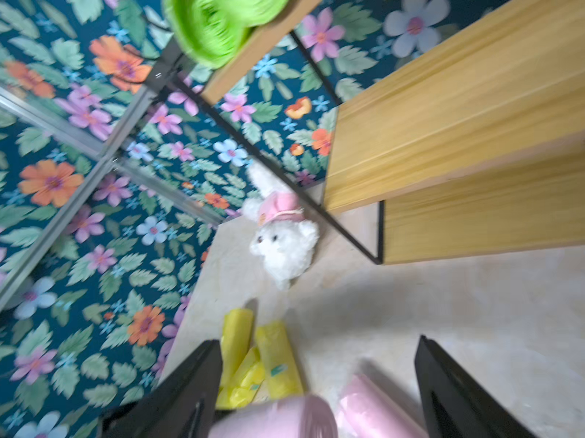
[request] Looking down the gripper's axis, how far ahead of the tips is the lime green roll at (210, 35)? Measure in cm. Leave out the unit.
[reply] 14.9
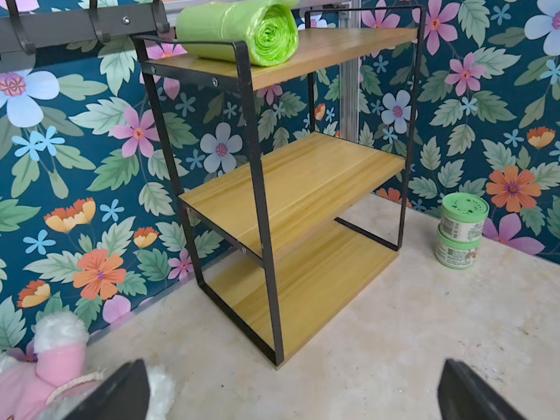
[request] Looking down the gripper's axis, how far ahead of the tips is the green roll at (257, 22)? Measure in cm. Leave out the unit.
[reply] 23.6
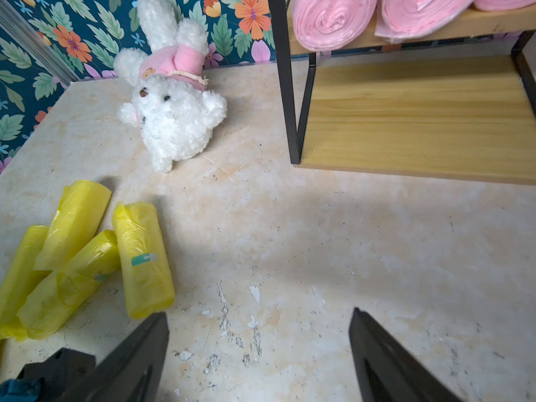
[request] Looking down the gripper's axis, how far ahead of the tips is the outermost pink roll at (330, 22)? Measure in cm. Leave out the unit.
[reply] 11.0
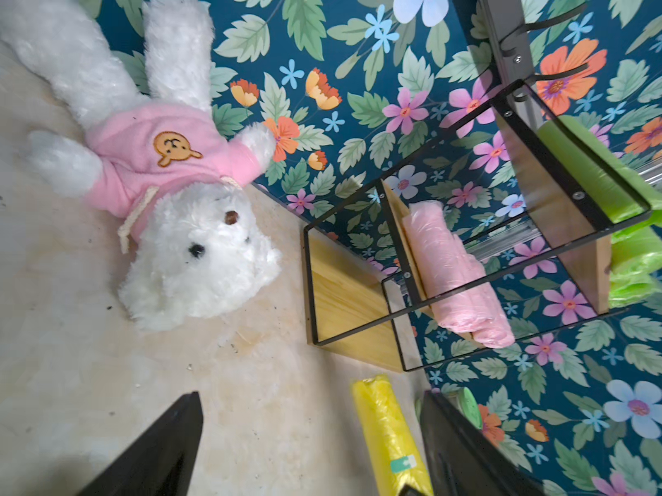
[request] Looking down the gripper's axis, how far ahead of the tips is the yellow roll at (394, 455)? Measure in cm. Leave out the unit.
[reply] 11.0
